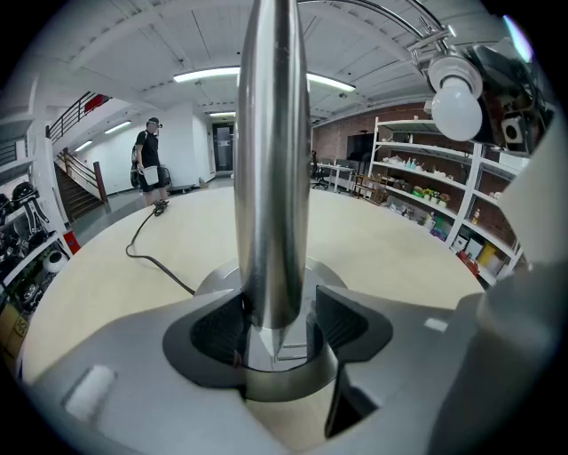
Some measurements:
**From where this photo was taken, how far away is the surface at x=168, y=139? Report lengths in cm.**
The depth is 293.6 centimeters.

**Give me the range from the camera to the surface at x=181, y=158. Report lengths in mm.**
3347 millimeters.

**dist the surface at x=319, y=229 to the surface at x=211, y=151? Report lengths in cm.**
~633.2 centimeters

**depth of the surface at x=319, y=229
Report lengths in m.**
Approximately 0.302 meters.

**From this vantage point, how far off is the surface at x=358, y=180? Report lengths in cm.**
About 318.7 centimeters from the camera.

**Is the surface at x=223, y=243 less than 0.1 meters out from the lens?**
No.

